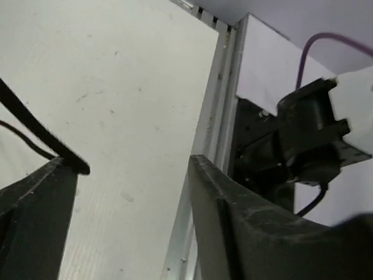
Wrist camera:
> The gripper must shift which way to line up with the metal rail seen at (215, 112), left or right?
right
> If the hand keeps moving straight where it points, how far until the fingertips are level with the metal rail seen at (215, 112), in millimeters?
~221 mm
